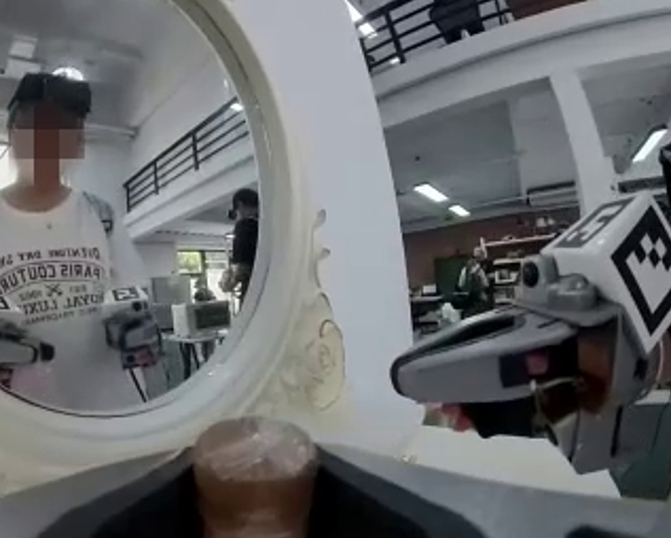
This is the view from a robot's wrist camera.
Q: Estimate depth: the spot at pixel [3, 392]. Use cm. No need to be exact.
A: around 14 centimeters
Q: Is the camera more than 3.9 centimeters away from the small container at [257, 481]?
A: yes
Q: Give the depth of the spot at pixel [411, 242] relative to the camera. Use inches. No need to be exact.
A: around 239 inches
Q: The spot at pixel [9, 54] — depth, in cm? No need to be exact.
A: around 18 centimeters
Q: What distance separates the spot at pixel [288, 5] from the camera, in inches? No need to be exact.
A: around 23 inches
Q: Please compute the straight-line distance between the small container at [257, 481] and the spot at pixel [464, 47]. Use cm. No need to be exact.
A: around 314 centimeters
